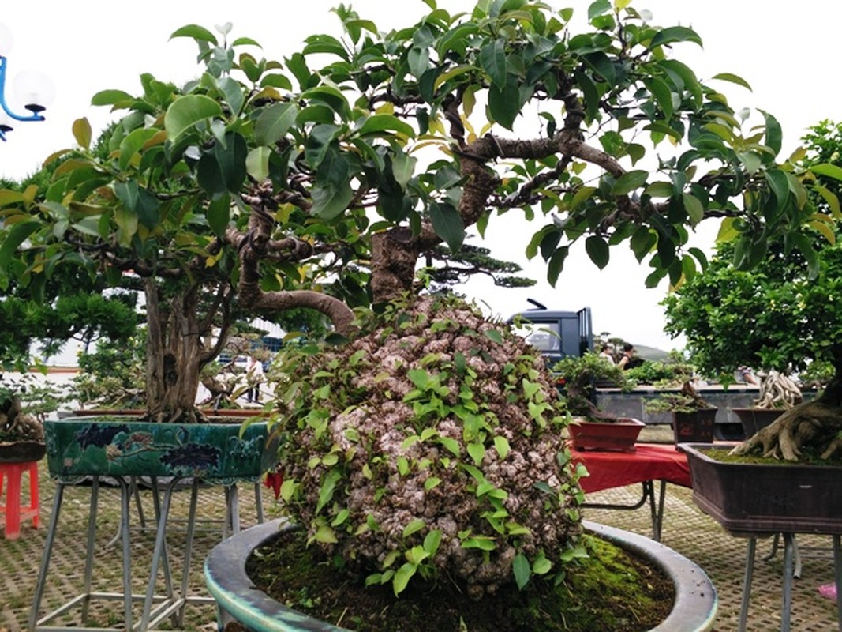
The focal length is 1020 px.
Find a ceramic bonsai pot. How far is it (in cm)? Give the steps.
Pixel: (155, 449)
Opposite edges: (47, 445), (271, 452)
Apparent size = sqrt((271 - 47)**2 + (452 - 445)**2) = 224 px
True size ~ 71.5 cm
Distance = focal length * true size / apparent size = 1020 * 71.5 / 224 = 325.6 cm
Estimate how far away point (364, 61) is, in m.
2.541
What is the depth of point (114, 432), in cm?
324.3
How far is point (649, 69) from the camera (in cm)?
247.6
